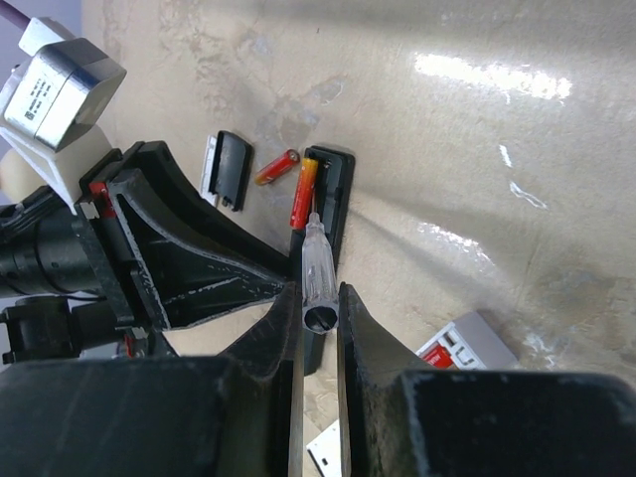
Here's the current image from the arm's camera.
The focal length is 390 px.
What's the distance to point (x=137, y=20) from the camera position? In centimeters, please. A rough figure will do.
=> 43cm
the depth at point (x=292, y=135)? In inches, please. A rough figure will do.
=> 10in
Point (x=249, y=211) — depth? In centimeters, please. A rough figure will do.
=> 31cm
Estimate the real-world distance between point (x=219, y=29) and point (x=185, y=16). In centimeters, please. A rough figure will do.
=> 6cm
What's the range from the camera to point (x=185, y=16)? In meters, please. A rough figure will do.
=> 0.35m
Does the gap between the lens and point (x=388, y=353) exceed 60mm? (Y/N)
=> Y
